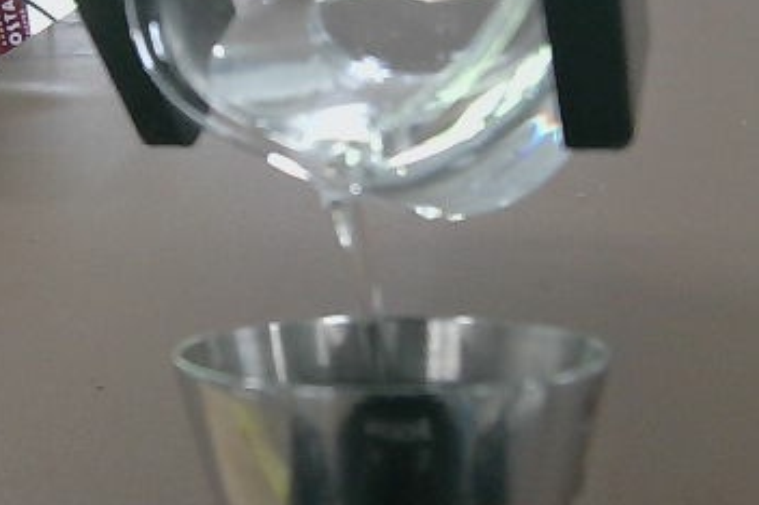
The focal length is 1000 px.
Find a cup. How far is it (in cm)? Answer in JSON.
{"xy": [395, 458], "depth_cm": 9.0}
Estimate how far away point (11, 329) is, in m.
0.51
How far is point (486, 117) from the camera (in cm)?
13.4
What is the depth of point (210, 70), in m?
0.14
